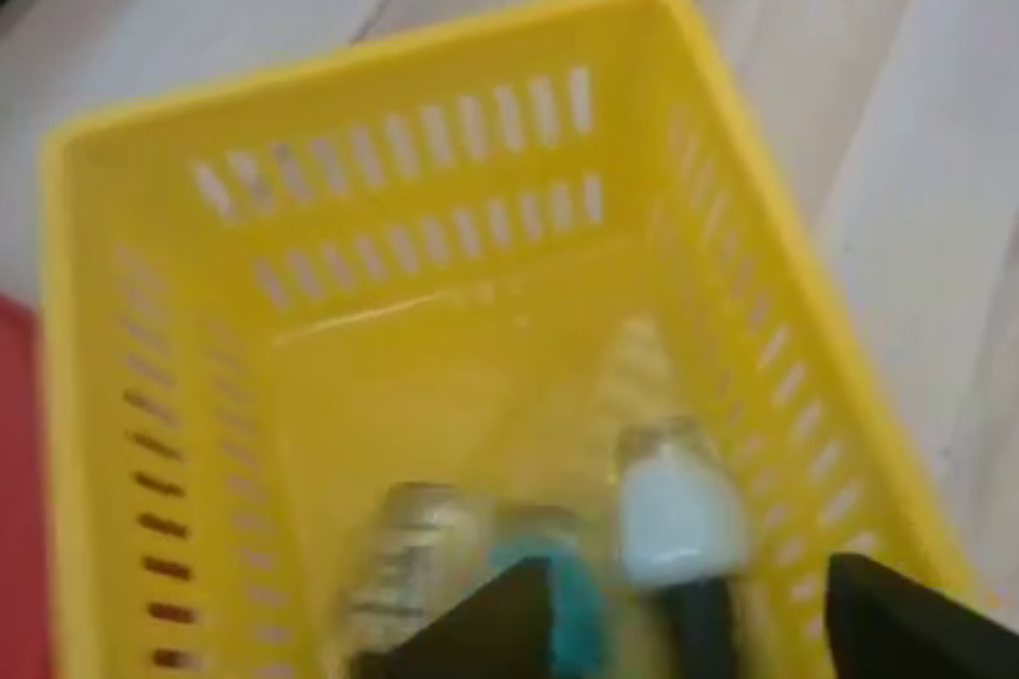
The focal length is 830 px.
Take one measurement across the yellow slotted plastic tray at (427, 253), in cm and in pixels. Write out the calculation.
Real size ≈ 11.8 cm
Opposite edges: (52, 469), (897, 431)
Size in pixels = √((897 − 52)² + (469 − 431)²) = 846 px
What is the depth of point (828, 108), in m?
0.210
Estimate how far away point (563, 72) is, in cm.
15.3
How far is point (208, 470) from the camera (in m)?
0.145
